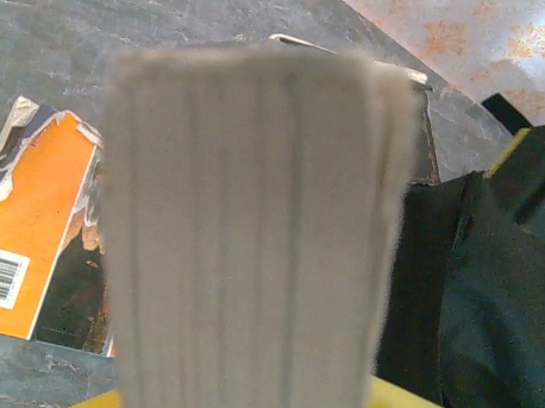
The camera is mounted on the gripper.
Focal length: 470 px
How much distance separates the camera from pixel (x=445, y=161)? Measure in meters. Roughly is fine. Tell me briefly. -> Roughly 0.57 meters.
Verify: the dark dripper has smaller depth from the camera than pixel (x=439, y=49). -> This photo doesn't show any dark dripper.
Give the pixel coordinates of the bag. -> (x=527, y=297)
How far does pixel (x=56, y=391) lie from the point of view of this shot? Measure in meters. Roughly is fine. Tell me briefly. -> The camera is 0.30 meters from pixel (x=56, y=391).
